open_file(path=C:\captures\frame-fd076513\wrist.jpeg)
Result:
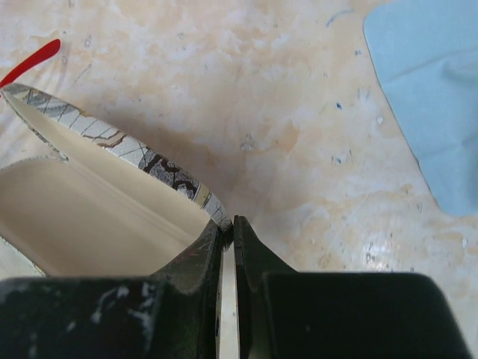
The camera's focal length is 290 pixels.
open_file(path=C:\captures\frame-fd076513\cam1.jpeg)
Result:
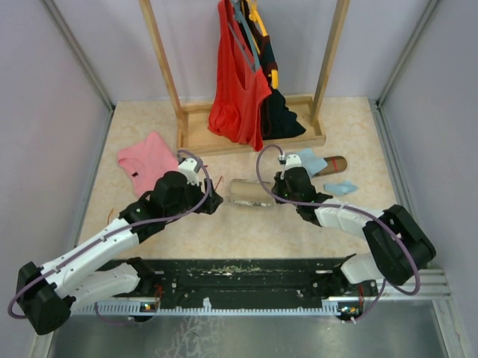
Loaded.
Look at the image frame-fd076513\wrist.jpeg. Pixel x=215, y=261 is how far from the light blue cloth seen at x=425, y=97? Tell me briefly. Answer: The distance is about 16.1 centimetres.
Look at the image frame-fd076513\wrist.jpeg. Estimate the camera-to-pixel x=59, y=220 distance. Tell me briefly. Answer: Approximately 17.7 centimetres.
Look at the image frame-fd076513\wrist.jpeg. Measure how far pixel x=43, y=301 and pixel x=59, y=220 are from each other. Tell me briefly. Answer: roughly 17.0 centimetres
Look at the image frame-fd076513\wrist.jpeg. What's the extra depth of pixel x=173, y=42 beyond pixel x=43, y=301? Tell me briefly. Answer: 17.9 centimetres behind.
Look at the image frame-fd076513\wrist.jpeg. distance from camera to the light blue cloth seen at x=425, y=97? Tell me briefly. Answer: Around 17.1 centimetres.
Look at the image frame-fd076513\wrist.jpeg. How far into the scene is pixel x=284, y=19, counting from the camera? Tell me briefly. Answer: Maybe 19.4 centimetres.
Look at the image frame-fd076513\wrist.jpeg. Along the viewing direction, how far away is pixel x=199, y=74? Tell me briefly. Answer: Approximately 20.5 centimetres.
